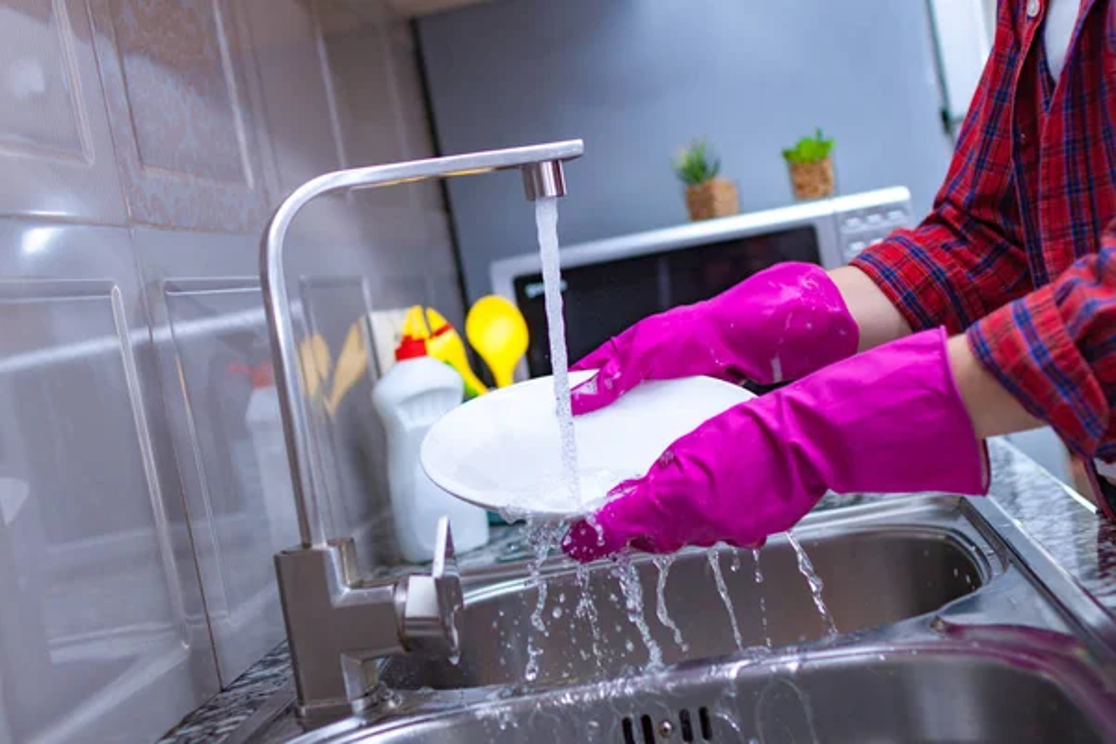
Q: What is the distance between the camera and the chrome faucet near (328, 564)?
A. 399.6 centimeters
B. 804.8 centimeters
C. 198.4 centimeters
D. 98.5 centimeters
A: D. 98.5 centimeters
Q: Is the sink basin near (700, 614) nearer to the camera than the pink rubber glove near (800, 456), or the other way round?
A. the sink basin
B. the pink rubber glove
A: B. the pink rubber glove
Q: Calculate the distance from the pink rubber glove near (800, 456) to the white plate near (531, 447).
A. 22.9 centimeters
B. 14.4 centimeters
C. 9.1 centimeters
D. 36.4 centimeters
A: A. 22.9 centimeters
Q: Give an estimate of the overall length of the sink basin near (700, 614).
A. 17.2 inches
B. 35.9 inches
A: A. 17.2 inches
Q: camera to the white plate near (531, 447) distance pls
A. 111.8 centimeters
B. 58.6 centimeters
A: A. 111.8 centimeters
